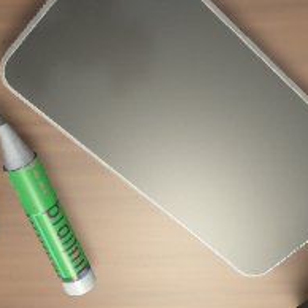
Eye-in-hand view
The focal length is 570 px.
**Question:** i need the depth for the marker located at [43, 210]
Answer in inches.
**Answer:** It's 9.2 in away.

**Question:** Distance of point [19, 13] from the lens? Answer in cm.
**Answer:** The depth is 21.4 cm.

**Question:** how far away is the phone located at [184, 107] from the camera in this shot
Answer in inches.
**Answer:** The depth is 9.0 in.

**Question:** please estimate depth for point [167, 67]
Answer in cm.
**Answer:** Roughly 22.1 cm.

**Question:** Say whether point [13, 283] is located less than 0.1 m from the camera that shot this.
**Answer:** no

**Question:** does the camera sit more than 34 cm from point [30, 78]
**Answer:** no

